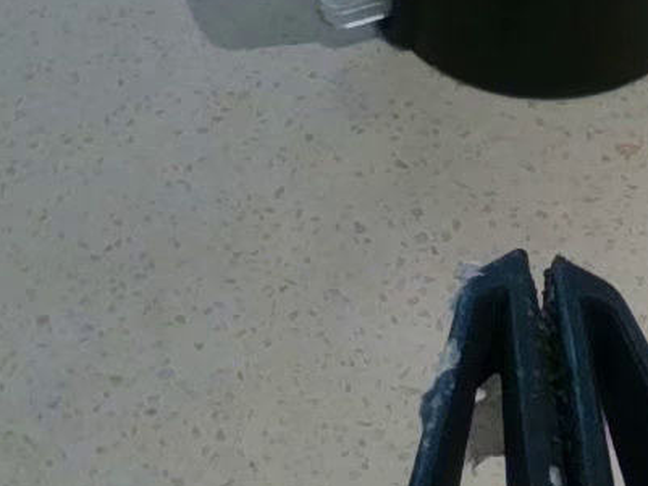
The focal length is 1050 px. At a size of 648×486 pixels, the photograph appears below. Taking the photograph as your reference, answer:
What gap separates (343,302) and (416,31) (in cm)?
11.8

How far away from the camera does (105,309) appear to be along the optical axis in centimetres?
37.1

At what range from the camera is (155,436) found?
0.34 metres

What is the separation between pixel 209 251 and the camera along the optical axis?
38.0 cm

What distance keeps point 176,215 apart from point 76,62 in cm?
9.2

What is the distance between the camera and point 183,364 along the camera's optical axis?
0.35 m

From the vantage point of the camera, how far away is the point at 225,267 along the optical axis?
0.37 metres

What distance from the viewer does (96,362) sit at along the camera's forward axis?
35.9cm

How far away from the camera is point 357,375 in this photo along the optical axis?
1.127 ft

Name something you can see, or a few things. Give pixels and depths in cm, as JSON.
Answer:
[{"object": "counter", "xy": [52, 393], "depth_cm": 35.4}]

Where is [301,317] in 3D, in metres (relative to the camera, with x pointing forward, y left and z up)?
(0.359, 0.007, -0.026)

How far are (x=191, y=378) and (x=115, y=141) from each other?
0.11 metres

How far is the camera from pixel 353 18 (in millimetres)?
435

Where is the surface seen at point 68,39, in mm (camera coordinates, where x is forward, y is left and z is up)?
(448, 102, 82)
